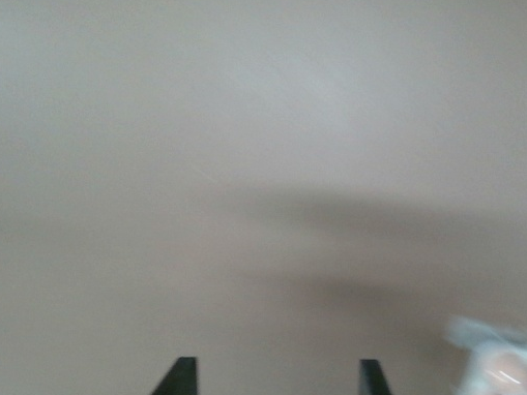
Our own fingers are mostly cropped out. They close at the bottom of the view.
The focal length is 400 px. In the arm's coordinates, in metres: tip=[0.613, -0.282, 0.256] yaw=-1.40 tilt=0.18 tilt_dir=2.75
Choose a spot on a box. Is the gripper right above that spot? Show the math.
Box: pixel (525, 388)
Going straight down, the gripper lands at: (317, 224)
Gap right in the picture ≈ 0.211 m
Gap up in the picture ≈ -0.158 m
Picture right, in the arm's axes = (cos(yaw), sin(yaw)) = (cos(-1.40), sin(-1.40)) = (0.170, -0.985)
Picture up, in the arm's axes = (-sin(yaw), cos(yaw)) = (0.985, 0.170)
Move = gap right × picture right + gap up × picture up = 0.211 × (0.170, -0.985) + (-0.158) × (0.985, 0.170) = (-0.120, -0.235) m
Goal = tip + move = (0.613, -0.282) + (-0.120, -0.235) = (0.493, -0.517) m
Length of the move = √((-0.120)² + (-0.235)²) = 0.264 m
Lined up (within 0.02 m)? 0.264 ≥ 0.02, so no
